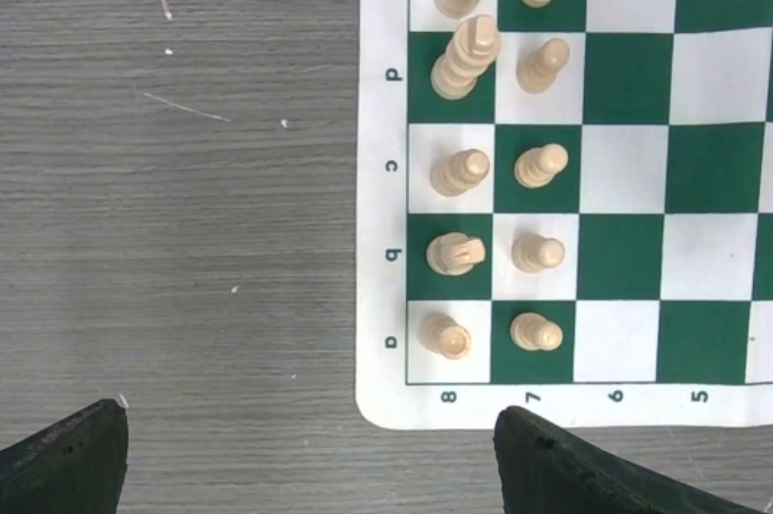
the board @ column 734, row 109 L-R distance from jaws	Right 17.7 cm
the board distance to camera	25.9 cm
